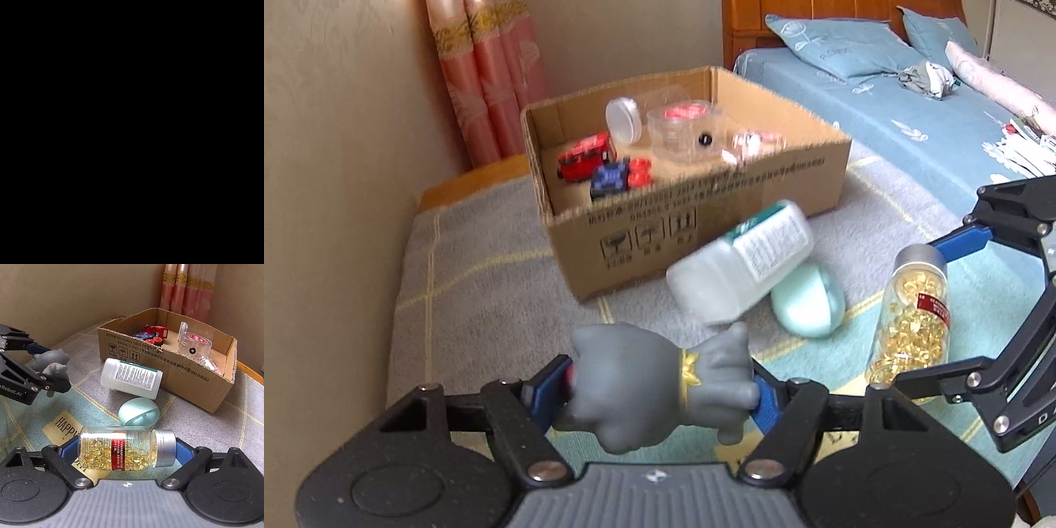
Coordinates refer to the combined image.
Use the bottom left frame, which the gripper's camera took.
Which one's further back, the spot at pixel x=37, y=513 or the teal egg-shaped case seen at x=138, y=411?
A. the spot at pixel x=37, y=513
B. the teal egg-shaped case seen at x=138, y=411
B
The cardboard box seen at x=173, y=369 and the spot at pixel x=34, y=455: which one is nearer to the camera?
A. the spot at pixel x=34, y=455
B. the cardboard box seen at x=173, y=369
A
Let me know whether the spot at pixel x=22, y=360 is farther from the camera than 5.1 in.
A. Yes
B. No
A
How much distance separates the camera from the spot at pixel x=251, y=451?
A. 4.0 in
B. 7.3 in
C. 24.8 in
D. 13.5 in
B
